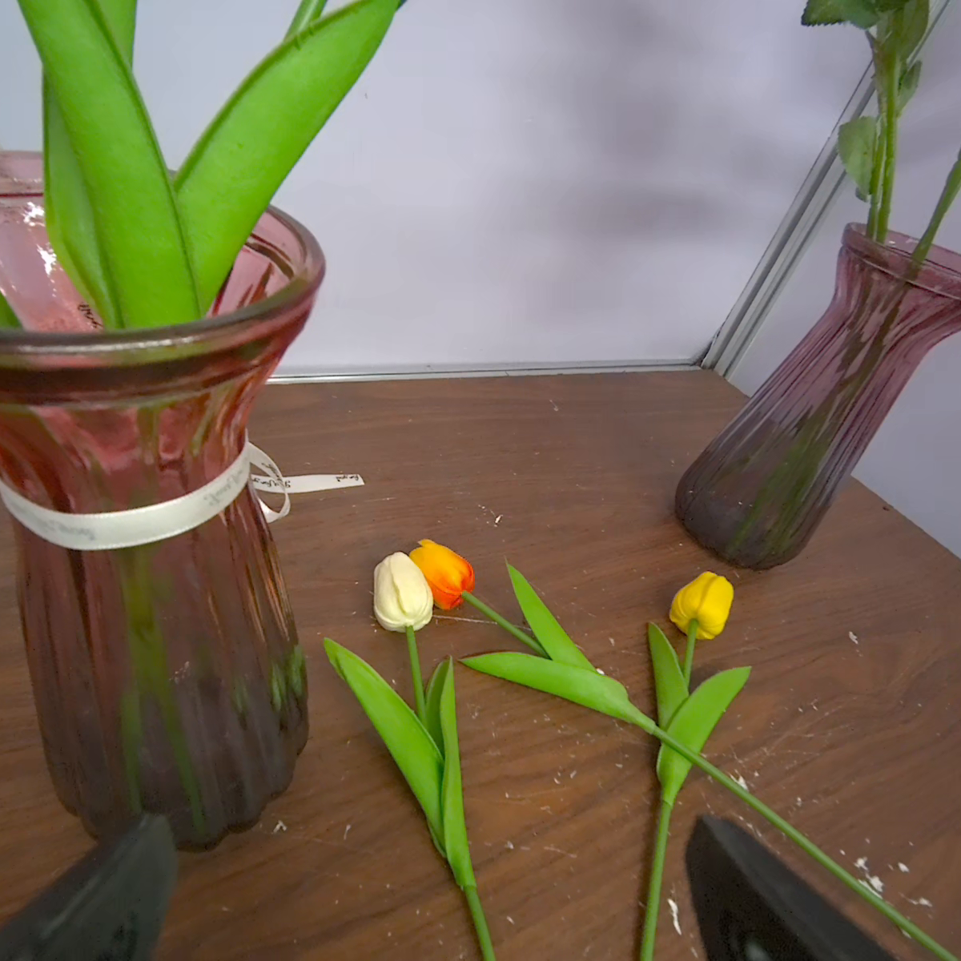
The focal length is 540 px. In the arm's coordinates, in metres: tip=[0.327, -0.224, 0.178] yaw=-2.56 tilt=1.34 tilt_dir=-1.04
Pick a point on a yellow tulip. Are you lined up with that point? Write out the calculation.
Yellow tulip: pixel (702, 602)
Where the gripper would land if lowered straight down: below the image
Error right in the image: about 0.218 m
Error up in the image: about 0.201 m
Image right, in the arm's axes = (cos(yaw), sin(yaw)) = (cos(-2.56), sin(-2.56)) = (-0.836, -0.549)
Image up, in the arm's axes = (-sin(yaw), cos(yaw)) = (0.549, -0.836)
Move = error right * image right + error up * image up = 0.218 * (-0.836, -0.549) + 0.201 * (0.549, -0.836) = (-0.072, -0.288) m
Goal = tip + move = (0.327, -0.224) + (-0.072, -0.288) = (0.255, -0.512) m
Length of the move = sqrt((-0.072)^2 + (-0.288)^2) = 0.297 m
Lined up (within 0.02 m)? 0.297 >= 0.02, so no
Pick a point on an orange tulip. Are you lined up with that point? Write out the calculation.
Orange tulip: pixel (446, 568)
Where the gripper would land if lowered straight down: below the image
Error right in the image: about 0.042 m
Error up in the image: about 0.195 m
Image right, in the arm's axes = (cos(yaw), sin(yaw)) = (cos(-2.56), sin(-2.56)) = (-0.836, -0.549)
Image up, in the arm's axes = (-sin(yaw), cos(yaw)) = (0.549, -0.836)
Move = error right * image right + error up * image up = 0.042 * (-0.836, -0.549) + 0.195 * (0.549, -0.836) = (0.072, -0.186) m
Goal = tip + move = (0.327, -0.224) + (0.072, -0.186) = (0.399, -0.410) m
Length of the move = sqrt(0.072^2 + (-0.186)^2) = 0.199 m
Lined up (within 0.02 m)? 0.199 >= 0.02, so no
